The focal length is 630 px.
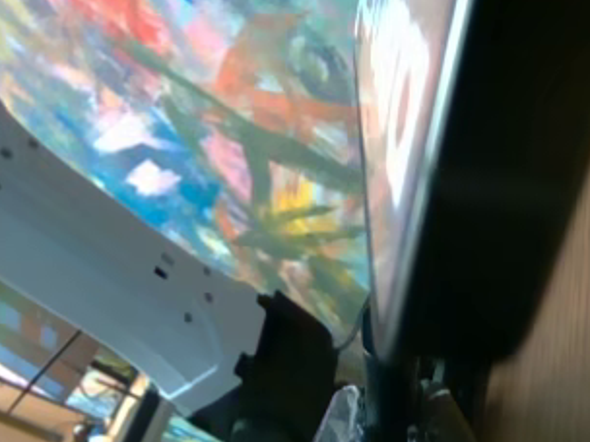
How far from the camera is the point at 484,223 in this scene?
0.072 m

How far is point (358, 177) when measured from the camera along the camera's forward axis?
1.125 m

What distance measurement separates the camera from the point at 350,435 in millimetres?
81

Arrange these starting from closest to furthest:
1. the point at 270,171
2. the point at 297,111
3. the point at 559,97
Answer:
the point at 559,97
the point at 297,111
the point at 270,171

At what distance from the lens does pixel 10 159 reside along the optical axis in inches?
12.54

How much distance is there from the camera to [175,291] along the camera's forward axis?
13.79 inches

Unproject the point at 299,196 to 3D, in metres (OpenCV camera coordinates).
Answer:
(0.014, -0.048, 1.236)

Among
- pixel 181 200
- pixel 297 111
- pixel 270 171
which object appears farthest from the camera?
pixel 181 200

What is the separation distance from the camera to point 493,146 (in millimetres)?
68

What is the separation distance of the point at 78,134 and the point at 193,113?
29.6 cm

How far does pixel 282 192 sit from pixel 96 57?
0.407 m

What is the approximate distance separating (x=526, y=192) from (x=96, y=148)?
52.43 inches

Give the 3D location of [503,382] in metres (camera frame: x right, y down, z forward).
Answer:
(0.136, 0.105, 0.398)

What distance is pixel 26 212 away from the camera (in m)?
0.315

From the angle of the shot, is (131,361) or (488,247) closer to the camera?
(488,247)

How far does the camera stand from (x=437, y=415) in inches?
3.29

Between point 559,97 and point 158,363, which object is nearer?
point 559,97

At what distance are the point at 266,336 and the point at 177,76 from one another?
2.584 ft

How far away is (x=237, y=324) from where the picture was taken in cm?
36.8

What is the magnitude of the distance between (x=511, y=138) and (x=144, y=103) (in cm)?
115.6

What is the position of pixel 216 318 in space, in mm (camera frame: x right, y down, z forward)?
(-42, 54, 360)

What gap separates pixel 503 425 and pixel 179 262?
0.218m

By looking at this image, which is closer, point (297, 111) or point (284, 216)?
point (297, 111)
